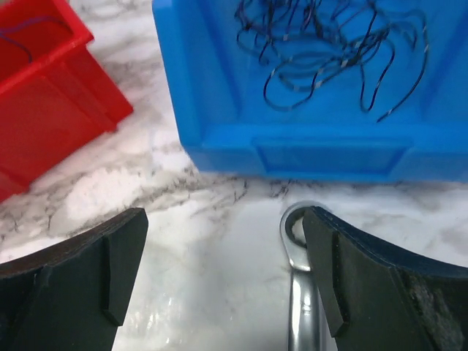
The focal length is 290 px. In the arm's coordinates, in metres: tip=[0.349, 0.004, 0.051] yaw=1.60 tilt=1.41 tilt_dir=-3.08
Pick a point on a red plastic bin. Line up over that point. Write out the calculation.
Red plastic bin: at (61, 102)
Spot straight below the gripper: (239, 238)
Gap right in the picture ~ -0.120 m
Gap up in the picture ~ 0.095 m
Picture right, in the arm's axes = (cos(yaw), sin(yaw)) = (cos(1.60), sin(1.60)) = (-0.029, 1.000)
Picture up, in the arm's axes = (-sin(yaw), cos(yaw)) = (-1.000, -0.029)
Move = gap right * picture right + gap up * picture up = -0.120 * (-0.029, 1.000) + 0.095 * (-1.000, -0.029) = (-0.092, -0.123) m
New position = tip + move = (0.349, 0.004) + (-0.092, -0.123) = (0.257, -0.119) m
Length of the move = sqrt((-0.092)**2 + (-0.123)**2) = 0.154 m
Lined up before moving (within 0.02 m)? 0.154 >= 0.02, so no
